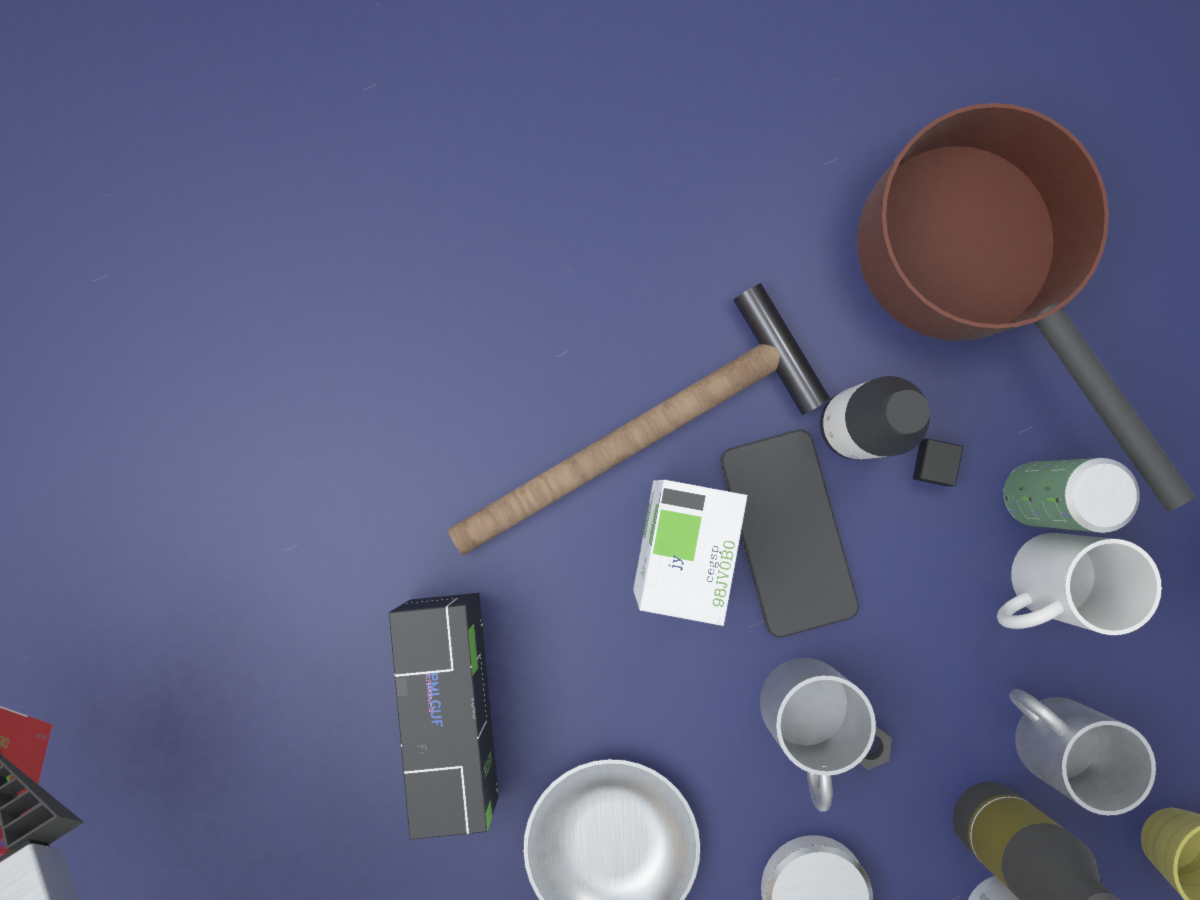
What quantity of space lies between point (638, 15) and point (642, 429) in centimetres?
34.9

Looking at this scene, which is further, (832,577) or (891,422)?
(832,577)

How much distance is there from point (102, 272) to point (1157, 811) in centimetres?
97.6

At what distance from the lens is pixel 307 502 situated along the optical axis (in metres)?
0.95

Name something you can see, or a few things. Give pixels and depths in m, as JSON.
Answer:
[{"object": "block", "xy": [938, 462], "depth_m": 0.926}, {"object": "phone", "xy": [790, 534], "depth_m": 0.939}]

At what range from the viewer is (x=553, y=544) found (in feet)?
3.11

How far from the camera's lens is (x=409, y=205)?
0.96 m

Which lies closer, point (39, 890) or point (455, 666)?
point (39, 890)

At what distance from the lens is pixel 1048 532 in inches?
37.31

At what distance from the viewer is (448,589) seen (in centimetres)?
94.6

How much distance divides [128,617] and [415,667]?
0.27m

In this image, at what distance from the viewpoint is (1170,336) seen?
95.3cm

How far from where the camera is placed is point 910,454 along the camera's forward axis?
3.116 ft

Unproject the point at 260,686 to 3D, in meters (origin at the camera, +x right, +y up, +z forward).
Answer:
(-0.279, -0.194, 0.944)

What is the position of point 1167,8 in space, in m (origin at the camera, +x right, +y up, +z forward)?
(0.475, 0.370, 0.961)

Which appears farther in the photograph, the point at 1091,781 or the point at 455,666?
the point at 1091,781

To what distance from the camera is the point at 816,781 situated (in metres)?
0.91

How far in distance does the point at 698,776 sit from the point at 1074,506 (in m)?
0.36
